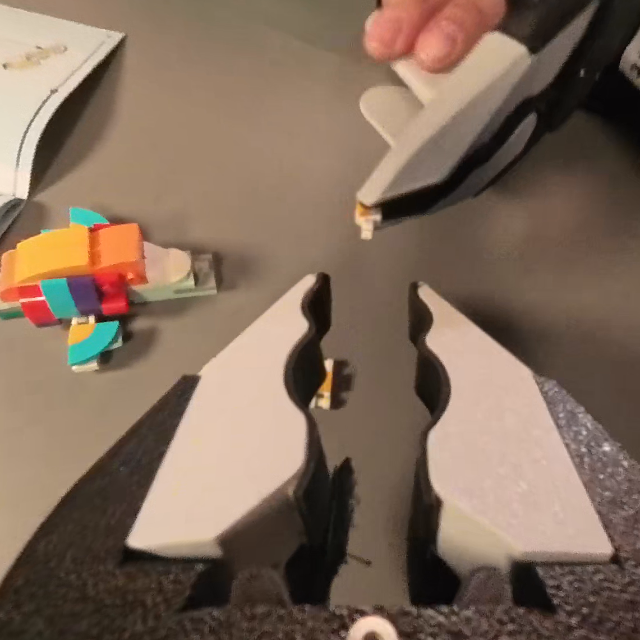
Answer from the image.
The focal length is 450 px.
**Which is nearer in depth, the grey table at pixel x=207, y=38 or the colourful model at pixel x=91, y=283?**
colourful model

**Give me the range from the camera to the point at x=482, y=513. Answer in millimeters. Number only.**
64

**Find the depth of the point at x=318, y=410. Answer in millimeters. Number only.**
177

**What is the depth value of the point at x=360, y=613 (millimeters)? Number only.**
51

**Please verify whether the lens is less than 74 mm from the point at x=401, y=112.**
nope

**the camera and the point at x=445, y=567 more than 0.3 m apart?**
nope

